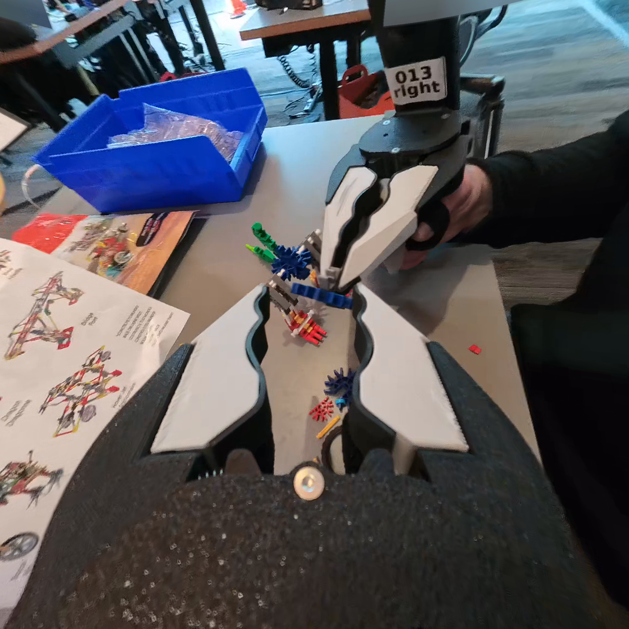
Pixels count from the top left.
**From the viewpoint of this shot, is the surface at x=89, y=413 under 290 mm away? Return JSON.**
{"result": true}

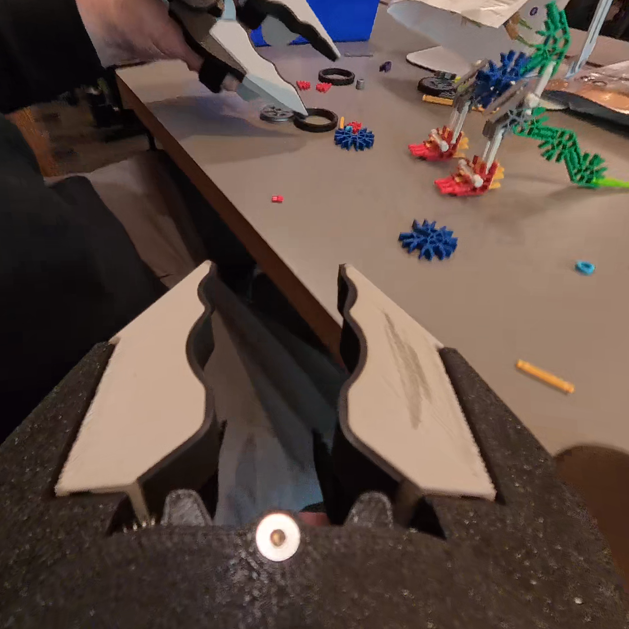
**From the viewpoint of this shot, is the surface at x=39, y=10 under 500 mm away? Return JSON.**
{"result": true}

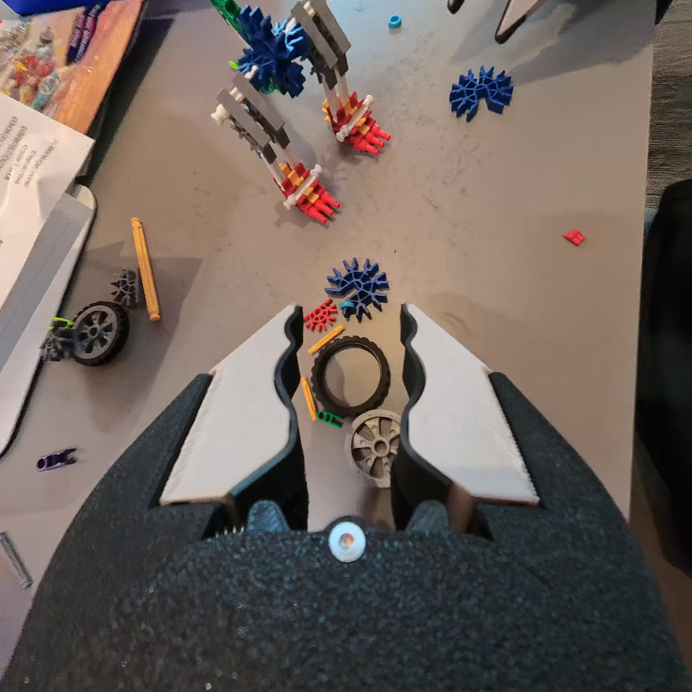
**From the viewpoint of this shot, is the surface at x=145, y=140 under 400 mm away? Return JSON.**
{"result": true}

